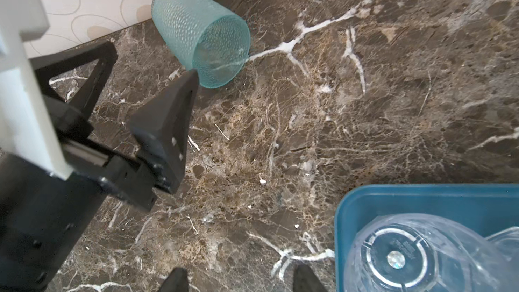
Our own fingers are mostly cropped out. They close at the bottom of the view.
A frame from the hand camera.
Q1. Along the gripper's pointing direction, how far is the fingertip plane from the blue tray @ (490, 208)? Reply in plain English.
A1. Along where the gripper points, the separation between its tips and the blue tray @ (490, 208) is 0.089 meters.

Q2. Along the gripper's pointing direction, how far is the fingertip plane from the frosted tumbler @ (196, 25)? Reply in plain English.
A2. Along where the gripper points, the separation between its tips and the frosted tumbler @ (196, 25) is 0.193 meters.

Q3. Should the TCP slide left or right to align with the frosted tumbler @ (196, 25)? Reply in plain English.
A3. The side of the gripper that the frosted tumbler @ (196, 25) is on is the left.

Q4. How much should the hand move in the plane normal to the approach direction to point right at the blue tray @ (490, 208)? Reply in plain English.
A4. Aligning the claw with the blue tray @ (490, 208) in the end effector's frame takes 0.202 meters to the right and 0.041 meters down.

